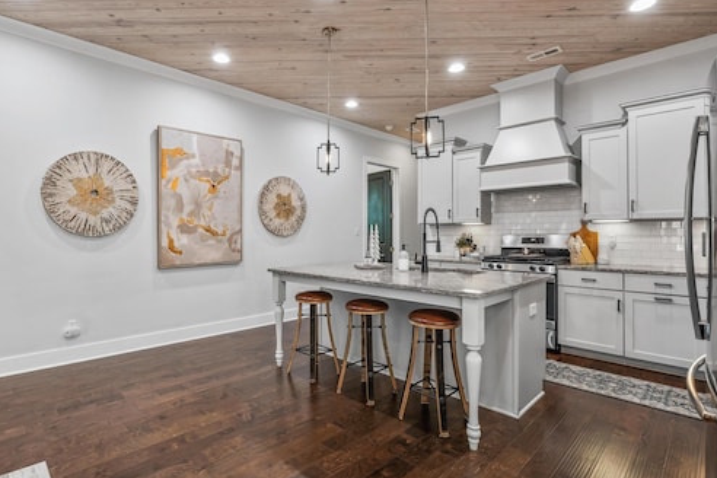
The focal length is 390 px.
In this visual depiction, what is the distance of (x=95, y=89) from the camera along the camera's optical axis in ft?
11.3

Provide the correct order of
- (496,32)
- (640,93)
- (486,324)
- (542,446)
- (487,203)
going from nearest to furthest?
(542,446) < (486,324) < (496,32) < (640,93) < (487,203)

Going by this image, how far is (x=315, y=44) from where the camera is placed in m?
3.52

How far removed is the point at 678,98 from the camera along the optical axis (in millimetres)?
3693

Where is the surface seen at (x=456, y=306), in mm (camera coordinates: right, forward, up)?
(547, 2309, -382)

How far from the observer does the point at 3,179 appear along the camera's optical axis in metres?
2.94

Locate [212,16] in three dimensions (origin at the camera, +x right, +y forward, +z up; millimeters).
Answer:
(-1165, 2997, 1758)

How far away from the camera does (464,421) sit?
2.59 m

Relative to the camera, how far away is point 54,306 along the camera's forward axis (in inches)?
127

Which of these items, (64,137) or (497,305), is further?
(64,137)

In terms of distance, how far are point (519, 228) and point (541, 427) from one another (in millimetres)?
2810

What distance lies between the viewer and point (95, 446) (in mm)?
2099

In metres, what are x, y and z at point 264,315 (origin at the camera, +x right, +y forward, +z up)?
(-1.19, 4.87, -0.95)

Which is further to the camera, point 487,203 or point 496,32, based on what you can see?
point 487,203

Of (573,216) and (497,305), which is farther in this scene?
(573,216)

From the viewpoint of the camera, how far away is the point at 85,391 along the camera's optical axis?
9.15ft

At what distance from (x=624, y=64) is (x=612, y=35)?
2.36 feet

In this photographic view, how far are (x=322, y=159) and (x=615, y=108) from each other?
3472mm

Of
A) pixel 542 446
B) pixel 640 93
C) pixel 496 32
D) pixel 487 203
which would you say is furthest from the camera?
pixel 487 203

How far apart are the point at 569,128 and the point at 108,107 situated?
485 centimetres

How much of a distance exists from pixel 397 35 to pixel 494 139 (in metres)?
2.34

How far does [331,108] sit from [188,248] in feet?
9.02

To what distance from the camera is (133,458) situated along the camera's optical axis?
2.02 m
